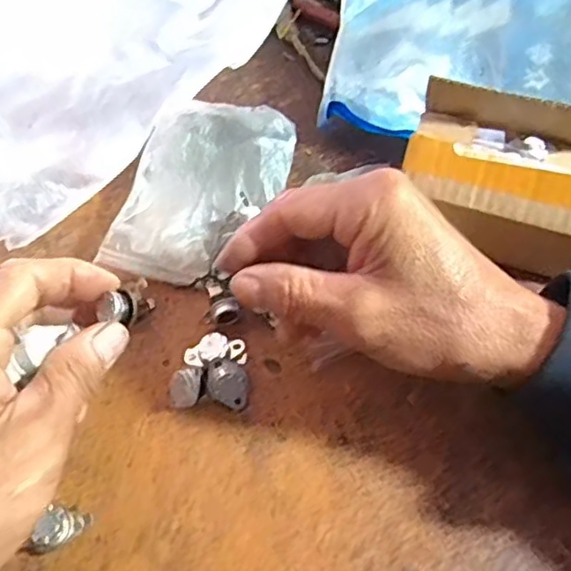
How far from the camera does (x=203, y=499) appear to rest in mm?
313

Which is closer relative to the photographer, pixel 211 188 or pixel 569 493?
pixel 569 493

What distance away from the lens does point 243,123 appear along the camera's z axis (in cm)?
39.4

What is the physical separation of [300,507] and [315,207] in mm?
143

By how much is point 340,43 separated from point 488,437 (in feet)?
0.864

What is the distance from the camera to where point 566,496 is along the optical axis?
0.992ft

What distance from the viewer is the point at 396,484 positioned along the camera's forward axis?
0.312 meters

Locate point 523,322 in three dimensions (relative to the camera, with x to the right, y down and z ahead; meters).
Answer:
(0.096, 0.014, 0.254)

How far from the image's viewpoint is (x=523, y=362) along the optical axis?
253 mm

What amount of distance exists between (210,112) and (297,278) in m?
0.177

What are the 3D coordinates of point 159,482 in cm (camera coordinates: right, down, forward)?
(-6.0, 9.3, 31.8)

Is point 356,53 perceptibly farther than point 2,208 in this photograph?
Yes

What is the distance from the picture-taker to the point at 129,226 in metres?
0.381

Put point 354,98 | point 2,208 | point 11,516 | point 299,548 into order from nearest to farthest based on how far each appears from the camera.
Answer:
point 11,516 → point 299,548 → point 2,208 → point 354,98

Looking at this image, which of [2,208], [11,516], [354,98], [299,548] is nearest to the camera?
[11,516]

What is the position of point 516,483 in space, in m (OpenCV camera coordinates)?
(0.110, 0.093, 0.310)

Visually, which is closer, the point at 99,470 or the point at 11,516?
the point at 11,516

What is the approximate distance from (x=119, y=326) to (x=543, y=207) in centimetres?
21.9

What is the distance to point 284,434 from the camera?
0.327 m

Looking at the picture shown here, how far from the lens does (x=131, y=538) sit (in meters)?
0.306

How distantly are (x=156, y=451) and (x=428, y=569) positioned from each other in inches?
5.44

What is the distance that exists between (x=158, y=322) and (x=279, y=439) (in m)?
0.097

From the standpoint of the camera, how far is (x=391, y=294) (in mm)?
254
